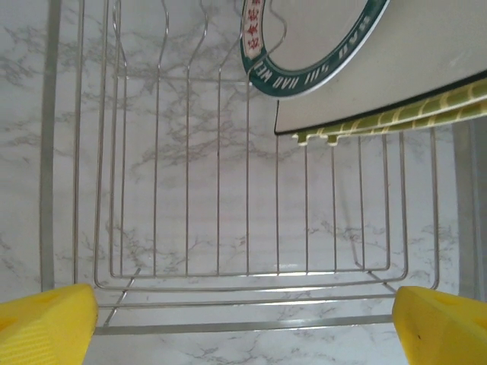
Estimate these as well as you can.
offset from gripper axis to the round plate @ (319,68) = 6 centimetres to the right and 6 centimetres up
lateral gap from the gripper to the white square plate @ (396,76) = 10 centimetres to the right
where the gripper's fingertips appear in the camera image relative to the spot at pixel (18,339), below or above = Above
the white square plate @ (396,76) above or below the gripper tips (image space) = Above
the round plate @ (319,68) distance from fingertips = 20 centimetres
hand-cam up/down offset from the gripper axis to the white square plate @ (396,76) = 5 centimetres up
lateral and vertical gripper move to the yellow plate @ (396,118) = 11 centimetres to the right and 2 centimetres up
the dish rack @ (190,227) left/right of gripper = Left
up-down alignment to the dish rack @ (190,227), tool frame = 10 centimetres down
